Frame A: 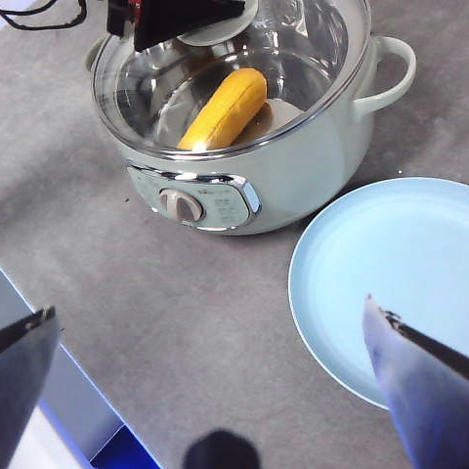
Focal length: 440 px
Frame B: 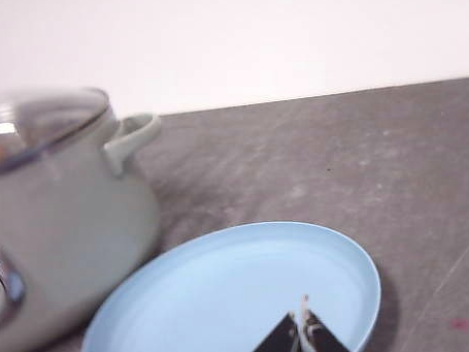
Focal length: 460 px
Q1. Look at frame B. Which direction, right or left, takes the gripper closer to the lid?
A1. left

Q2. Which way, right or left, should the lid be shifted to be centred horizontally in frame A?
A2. left

